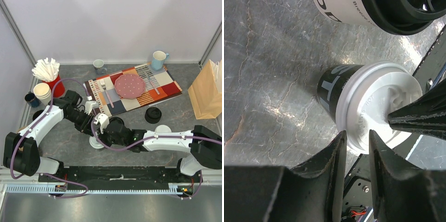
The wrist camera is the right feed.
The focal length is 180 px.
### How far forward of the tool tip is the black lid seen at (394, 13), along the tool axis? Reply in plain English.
Ignoring sideways offset, the black lid seen at (394, 13) is ahead of the fingertips along the tool axis by 40 millimetres.

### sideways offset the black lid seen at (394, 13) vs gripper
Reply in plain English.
The TCP must translate sideways to align with the black lid seen at (394, 13), by 24 millimetres to the right.

